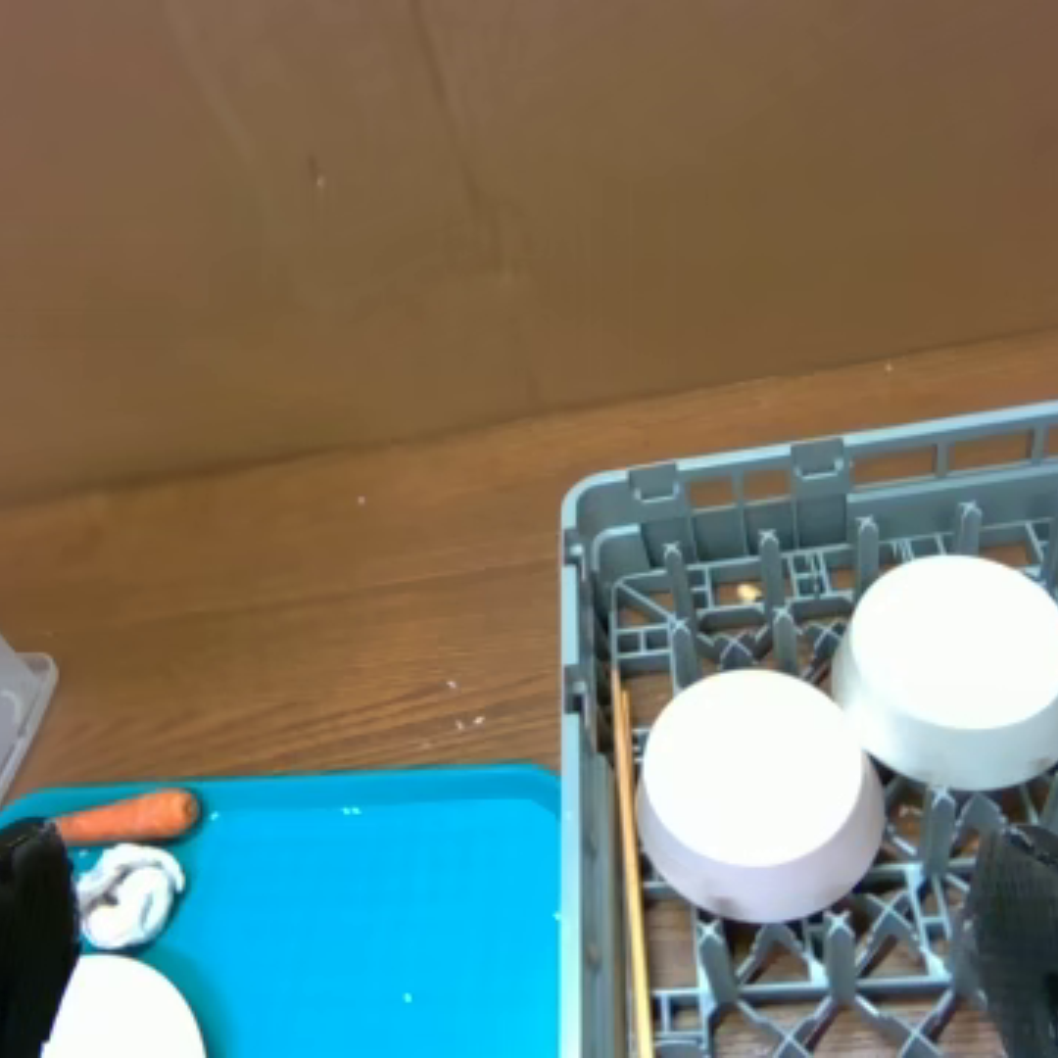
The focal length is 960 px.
(1) If this photo were printed on thin paper and viewed from the back against a light, which side would the white bowl at (x=756, y=792) be on, left or right?
Solution: left
(2) Would the teal tray at (x=360, y=941) get closer to the centre if the camera's view shifted right?
Solution: no
